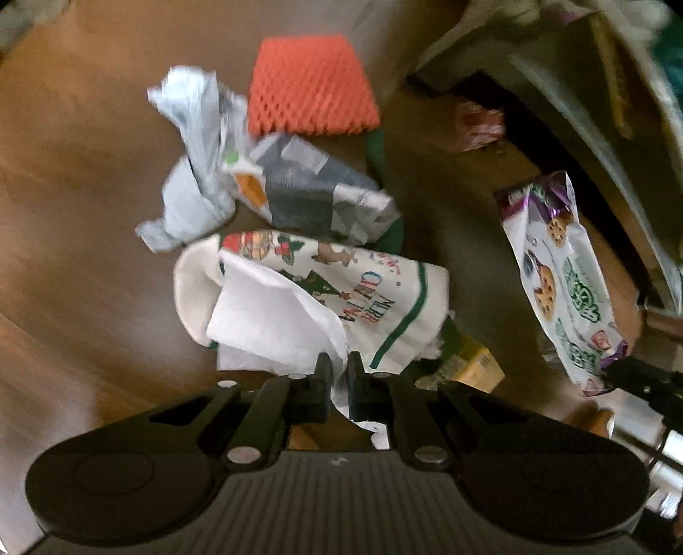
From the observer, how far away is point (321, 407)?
9.2cm

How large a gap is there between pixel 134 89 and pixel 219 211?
13.6 cm

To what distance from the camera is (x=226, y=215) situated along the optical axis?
0.696 feet

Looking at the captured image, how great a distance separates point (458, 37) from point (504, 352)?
0.989ft

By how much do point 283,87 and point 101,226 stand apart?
0.577ft

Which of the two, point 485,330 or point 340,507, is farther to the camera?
point 485,330

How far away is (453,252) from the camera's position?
27.0cm

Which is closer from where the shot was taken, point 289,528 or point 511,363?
point 289,528

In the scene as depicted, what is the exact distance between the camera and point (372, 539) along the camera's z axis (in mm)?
38

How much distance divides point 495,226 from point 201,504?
30.5cm

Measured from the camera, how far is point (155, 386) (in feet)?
0.752

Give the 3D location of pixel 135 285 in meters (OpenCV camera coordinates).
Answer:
(-0.162, 0.001, 0.217)

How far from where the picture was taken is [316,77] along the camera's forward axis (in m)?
0.193

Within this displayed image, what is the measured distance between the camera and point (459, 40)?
0.151 meters

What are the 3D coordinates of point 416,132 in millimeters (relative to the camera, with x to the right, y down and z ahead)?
(66, -128, 243)

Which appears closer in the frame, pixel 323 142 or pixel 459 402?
pixel 459 402

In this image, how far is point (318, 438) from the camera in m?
0.270
